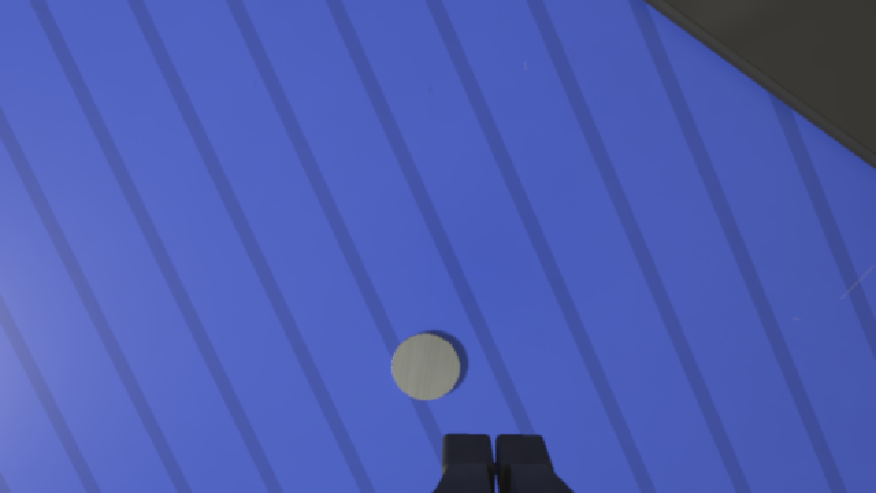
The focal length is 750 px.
**Is the target, the coin seen at (426,366), left or right of where the fingers are?**
left

**Estimate the left/right move needed to align the gripper with the point at (533,143). Give it in cm.**
1.8 to the right

**How far must the arm move sideways so the gripper is aligned with the point at (738,44) (cm)?**
8.0 to the right

